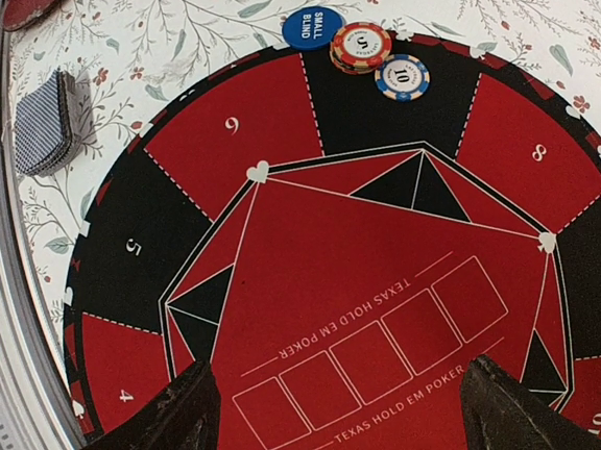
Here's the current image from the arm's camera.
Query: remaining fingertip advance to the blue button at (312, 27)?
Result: 9.0 inches
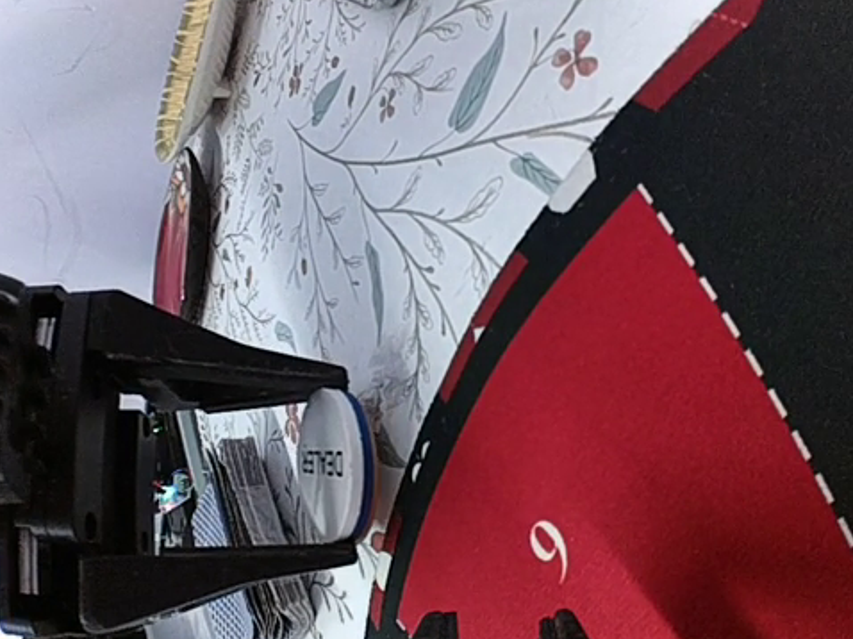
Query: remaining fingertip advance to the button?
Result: 3.0 inches
